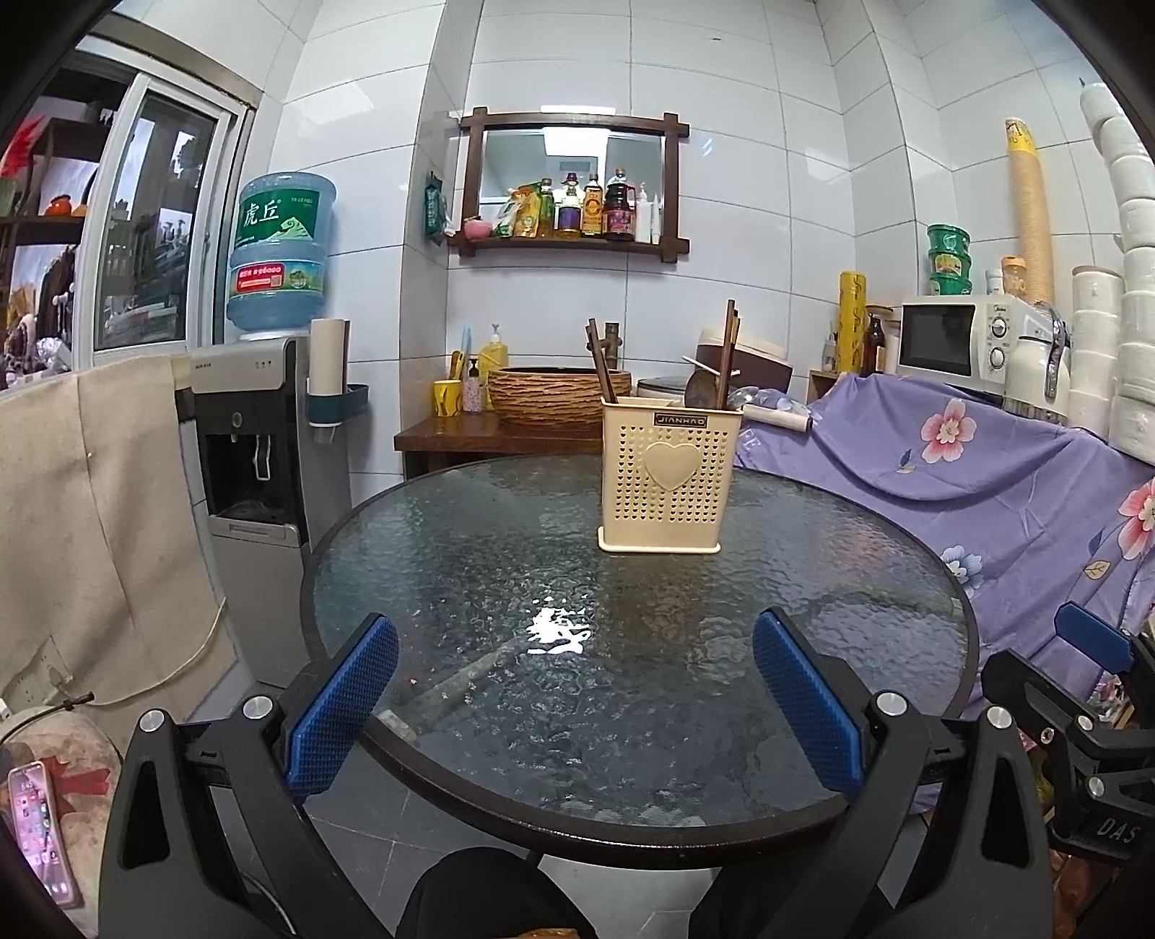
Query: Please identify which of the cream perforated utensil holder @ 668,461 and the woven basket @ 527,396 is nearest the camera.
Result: cream perforated utensil holder
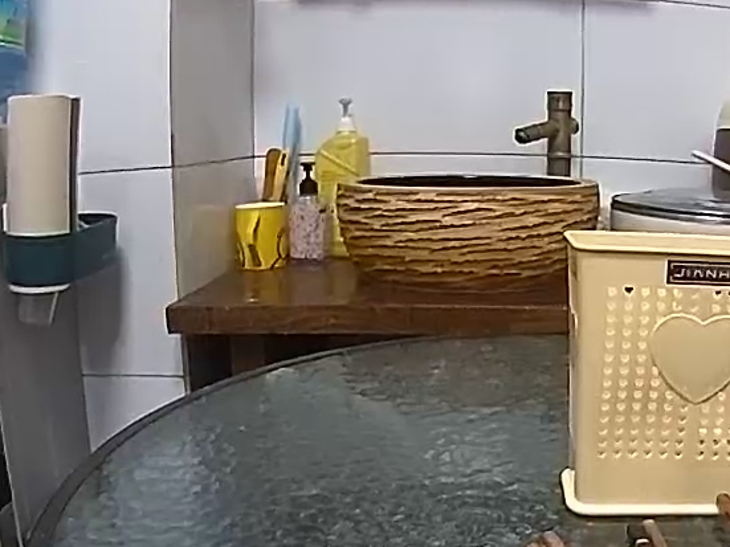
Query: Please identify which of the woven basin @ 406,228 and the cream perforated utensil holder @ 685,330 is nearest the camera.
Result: cream perforated utensil holder
